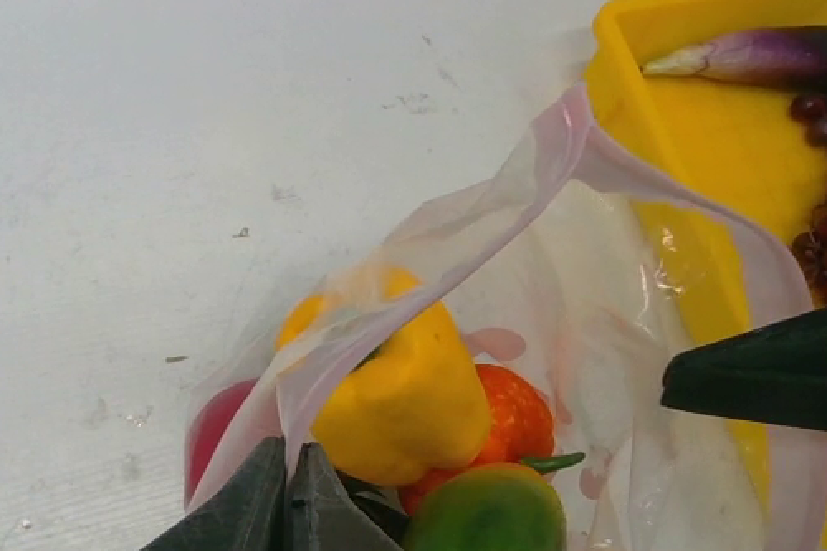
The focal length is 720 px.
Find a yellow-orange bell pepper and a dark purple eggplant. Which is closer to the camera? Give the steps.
Yellow-orange bell pepper: at (402, 421), depth ≈ 24.5 cm
Dark purple eggplant: at (816, 58), depth ≈ 50.3 cm
Compare the depths: 24.5 < 50.3
Closer to the camera: yellow-orange bell pepper
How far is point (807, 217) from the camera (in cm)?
50.8
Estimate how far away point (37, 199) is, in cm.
44.3
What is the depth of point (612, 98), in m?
0.476
